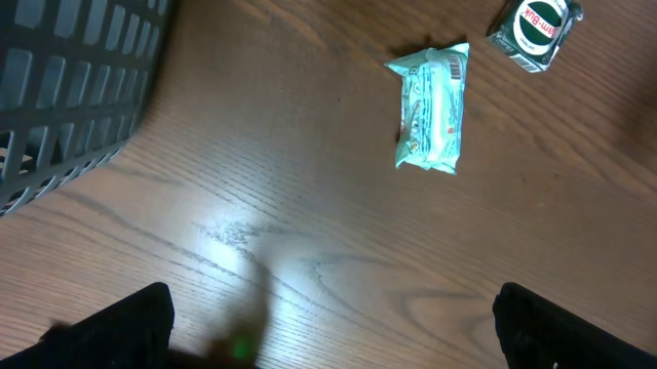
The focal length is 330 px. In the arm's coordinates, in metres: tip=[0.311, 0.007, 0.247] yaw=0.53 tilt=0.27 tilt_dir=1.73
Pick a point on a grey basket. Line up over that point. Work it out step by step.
Grey basket: pixel (80, 45)
Going straight down, the gripper lands at: (305, 168)
Gap right in the picture: about -0.118 m
Gap up in the picture: about 0.088 m
Picture right, in the arm's axes = (cos(yaw), sin(yaw)) = (cos(0.53), sin(0.53)) = (0.863, 0.506)
Picture up, in the arm's axes = (-sin(yaw), cos(yaw)) = (-0.506, 0.863)
Move = gap right * picture right + gap up * picture up = -0.118 * (0.863, 0.506) + 0.088 * (-0.506, 0.863) = (-0.146, 0.016) m
New position = tip + move = (0.311, 0.007) + (-0.146, 0.016) = (0.165, 0.023) m
Length of the move = sqrt((-0.146)^2 + 0.016^2) = 0.147 m
Already lined up (within 0.02 m)? 0.147 >= 0.02, so no
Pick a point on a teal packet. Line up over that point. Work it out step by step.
Teal packet: pixel (432, 70)
Going straight down, the gripper lands at: (305, 168)
Gap right in the picture: about 0.113 m
Gap up in the picture: about 0.095 m
Picture right, in the arm's axes = (cos(yaw), sin(yaw)) = (cos(0.53), sin(0.53)) = (0.863, 0.506)
Picture up, in the arm's axes = (-sin(yaw), cos(yaw)) = (-0.506, 0.863)
Move = gap right * picture right + gap up * picture up = 0.113 * (0.863, 0.506) + 0.095 * (-0.506, 0.863) = (0.049, 0.139) m
New position = tip + move = (0.311, 0.007) + (0.049, 0.139) = (0.360, 0.146) m
Length of the move = sqrt(0.049^2 + 0.139^2) = 0.147 m
Already lined up (within 0.02 m)? 0.147 >= 0.02, so no
